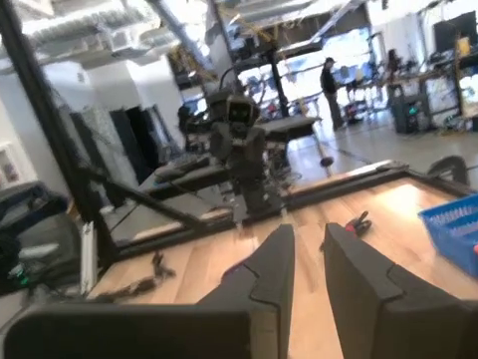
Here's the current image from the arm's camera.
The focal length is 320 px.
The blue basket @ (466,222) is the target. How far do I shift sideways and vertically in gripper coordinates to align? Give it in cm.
25.4 centimeters to the right; 15.8 centimeters down
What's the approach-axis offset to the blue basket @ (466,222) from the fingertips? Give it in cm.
31.2 centimeters
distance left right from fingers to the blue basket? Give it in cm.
25.4 centimeters to the right
